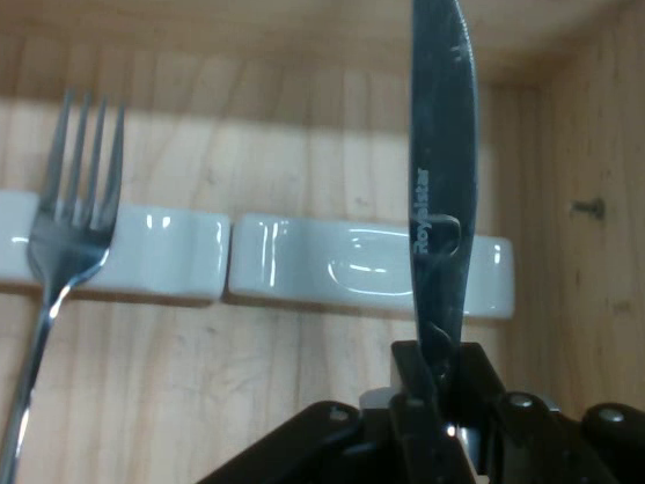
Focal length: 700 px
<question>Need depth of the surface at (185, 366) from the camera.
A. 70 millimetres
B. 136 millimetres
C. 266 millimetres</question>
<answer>C</answer>
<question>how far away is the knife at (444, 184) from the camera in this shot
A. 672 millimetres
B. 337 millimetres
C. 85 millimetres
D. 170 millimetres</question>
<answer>D</answer>
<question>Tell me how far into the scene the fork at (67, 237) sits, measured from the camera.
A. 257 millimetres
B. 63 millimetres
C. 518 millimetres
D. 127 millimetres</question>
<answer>A</answer>
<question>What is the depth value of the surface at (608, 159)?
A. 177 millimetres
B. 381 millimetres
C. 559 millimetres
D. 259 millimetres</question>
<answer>D</answer>
